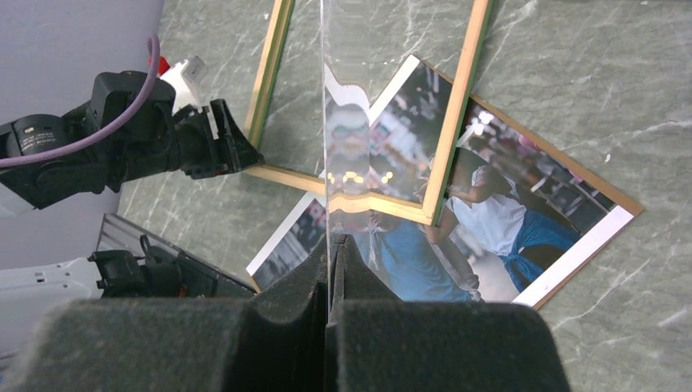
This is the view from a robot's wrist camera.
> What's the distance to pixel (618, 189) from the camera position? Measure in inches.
13 in.
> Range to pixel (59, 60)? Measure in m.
0.66 m.
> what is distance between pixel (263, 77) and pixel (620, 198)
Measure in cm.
50 cm.
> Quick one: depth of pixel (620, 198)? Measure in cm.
33 cm.
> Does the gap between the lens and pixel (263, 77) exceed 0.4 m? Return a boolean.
True
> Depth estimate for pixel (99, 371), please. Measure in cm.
3 cm.
